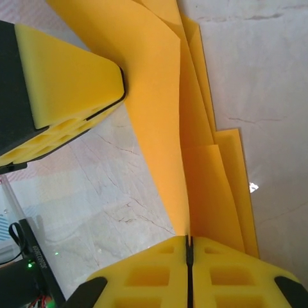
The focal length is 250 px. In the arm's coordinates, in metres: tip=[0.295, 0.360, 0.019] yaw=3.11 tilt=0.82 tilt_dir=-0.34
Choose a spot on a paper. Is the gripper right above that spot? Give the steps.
Paper: pixel (199, 180)
Where the gripper would land: (204, 241)
Offset right in the picture ≈ 0.001 m
Offset up in the picture ≈ 0.027 m
Picture right, in the arm's axes = (cos(yaw), sin(yaw)) = (cos(3.11), sin(3.11)) = (-1.000, 0.032)
Picture up, in the arm's axes = (-sin(yaw), cos(yaw)) = (-0.032, -1.000)
Move = offset right × picture right + offset up × picture up = 0.001 × (-1.000, 0.032) + 0.027 × (-0.032, -1.000) = (-0.002, -0.027) m
Goal = tip + move = (0.295, 0.360) + (-0.002, -0.027) = (0.293, 0.333) m
Distance to move = √((-0.002)² + (-0.027)²) = 0.027 m
Lined up (within 0.02 m)? 0.027 ≥ 0.02, so no
